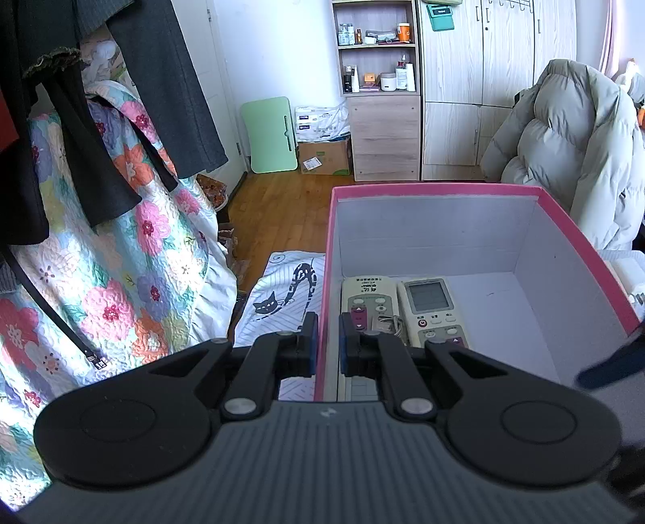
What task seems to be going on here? Possibly picking or placing remote controls.
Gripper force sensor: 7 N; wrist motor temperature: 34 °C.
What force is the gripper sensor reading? The gripper force sensor reads 7 N.
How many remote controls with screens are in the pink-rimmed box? There are two remote controls in the box.
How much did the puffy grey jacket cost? Can't tell from the photo.
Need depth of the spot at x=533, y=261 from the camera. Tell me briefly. It's about 248 millimeters away.
